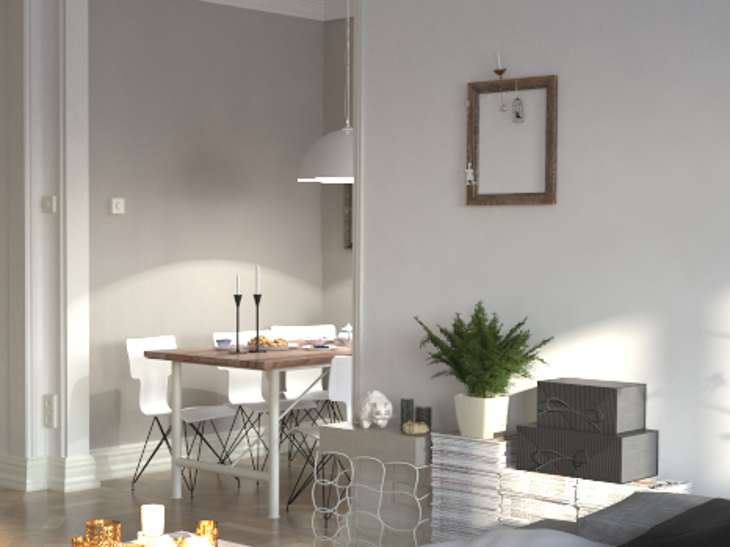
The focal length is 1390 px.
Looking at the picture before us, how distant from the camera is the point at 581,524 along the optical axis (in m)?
4.06

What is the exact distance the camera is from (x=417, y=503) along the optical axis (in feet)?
18.2

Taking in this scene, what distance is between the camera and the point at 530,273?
206 inches

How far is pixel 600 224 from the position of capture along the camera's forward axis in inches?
198

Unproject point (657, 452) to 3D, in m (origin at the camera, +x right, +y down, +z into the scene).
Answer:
(1.01, 0.62, 4.89)

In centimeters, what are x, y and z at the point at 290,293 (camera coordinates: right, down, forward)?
(-46, 13, 857)

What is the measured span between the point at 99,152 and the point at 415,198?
2.49 metres

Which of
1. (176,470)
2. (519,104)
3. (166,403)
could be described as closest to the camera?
(519,104)

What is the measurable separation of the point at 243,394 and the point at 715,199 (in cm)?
372

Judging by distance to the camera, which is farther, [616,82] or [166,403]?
[166,403]

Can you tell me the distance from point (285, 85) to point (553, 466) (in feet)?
13.8

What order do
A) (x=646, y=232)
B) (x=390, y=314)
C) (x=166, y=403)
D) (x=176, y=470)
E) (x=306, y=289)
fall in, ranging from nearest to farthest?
(x=646, y=232)
(x=390, y=314)
(x=176, y=470)
(x=166, y=403)
(x=306, y=289)

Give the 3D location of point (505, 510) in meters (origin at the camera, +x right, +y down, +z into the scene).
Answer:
(0.50, 0.85, 5.01)

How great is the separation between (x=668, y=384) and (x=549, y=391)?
1.32ft

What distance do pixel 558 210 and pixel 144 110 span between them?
10.6ft

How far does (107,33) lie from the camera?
7.44 metres

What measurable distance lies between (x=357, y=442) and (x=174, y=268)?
2.77 meters

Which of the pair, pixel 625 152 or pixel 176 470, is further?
pixel 176 470

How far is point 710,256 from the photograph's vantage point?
4757 millimetres

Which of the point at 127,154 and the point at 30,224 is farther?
the point at 127,154

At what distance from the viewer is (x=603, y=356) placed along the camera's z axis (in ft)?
16.5

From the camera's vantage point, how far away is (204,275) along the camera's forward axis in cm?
802

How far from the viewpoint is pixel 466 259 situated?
541 centimetres
